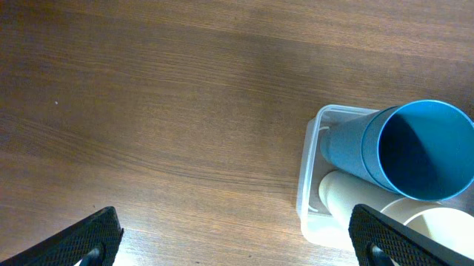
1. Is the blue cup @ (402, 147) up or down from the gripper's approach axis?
down
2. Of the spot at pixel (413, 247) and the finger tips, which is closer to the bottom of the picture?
the spot at pixel (413, 247)
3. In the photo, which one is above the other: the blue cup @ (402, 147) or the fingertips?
the blue cup @ (402, 147)
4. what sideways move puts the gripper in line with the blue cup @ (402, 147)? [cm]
20.3cm to the right
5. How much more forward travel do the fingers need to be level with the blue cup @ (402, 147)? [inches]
about 7.3in
